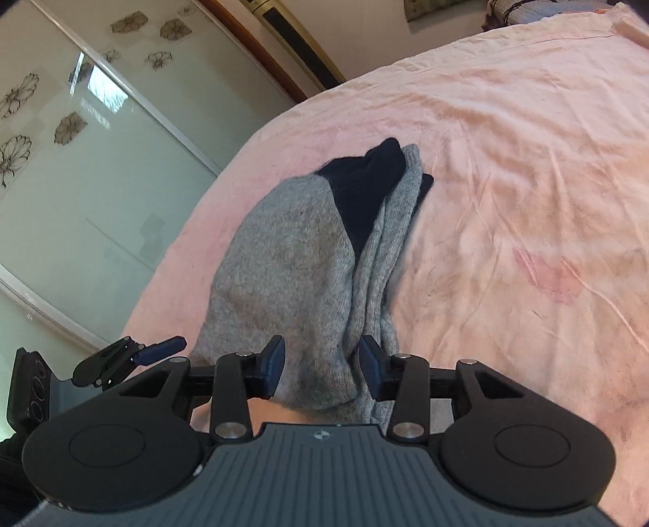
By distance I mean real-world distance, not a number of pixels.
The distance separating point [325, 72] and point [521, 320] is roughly 54.2 inches.
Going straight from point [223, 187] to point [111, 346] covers 19.7 inches.
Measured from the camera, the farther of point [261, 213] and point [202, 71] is point [202, 71].
